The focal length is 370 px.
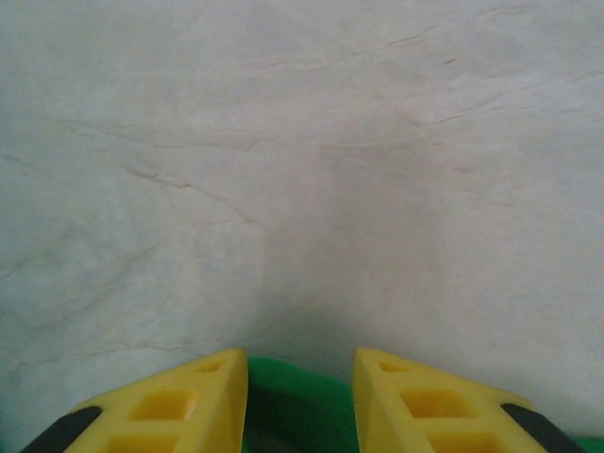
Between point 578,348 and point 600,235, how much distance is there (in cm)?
3.5

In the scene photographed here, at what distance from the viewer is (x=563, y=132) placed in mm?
100

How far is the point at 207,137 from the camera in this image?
11.7 cm

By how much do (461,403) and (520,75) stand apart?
0.085m

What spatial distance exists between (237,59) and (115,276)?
8.5 centimetres

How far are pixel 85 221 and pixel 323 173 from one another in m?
0.086

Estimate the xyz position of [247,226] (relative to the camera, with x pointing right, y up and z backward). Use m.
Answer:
(-0.016, 0.000, -0.120)

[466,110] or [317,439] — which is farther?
[317,439]

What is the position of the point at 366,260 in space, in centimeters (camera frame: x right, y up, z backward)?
(2.2, -1.0, -11.6)

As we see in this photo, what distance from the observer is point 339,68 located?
0.106 meters

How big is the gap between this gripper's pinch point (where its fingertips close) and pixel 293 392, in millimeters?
37

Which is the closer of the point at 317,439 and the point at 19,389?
the point at 317,439

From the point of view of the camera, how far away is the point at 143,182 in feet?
0.405

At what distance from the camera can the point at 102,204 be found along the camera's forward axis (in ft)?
0.419

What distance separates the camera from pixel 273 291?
123 mm

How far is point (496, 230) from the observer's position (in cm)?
10.7

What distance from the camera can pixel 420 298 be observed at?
0.377 feet

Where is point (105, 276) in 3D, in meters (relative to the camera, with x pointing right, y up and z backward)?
(-0.069, -0.017, -0.133)

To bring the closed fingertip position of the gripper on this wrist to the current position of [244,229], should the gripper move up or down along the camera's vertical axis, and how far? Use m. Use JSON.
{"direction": "up", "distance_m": 0.035}

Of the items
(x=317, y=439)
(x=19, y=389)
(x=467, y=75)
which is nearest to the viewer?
(x=467, y=75)

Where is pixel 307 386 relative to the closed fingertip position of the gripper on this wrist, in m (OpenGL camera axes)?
(0.003, -0.018, -0.031)

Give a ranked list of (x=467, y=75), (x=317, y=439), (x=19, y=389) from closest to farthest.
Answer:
(x=467, y=75), (x=317, y=439), (x=19, y=389)

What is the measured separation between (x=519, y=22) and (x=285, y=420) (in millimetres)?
139

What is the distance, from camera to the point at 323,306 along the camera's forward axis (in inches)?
4.75

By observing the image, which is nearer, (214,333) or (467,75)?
(467,75)

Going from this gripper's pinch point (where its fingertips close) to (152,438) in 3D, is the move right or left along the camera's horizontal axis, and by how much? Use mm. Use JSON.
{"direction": "left", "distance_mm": 24}
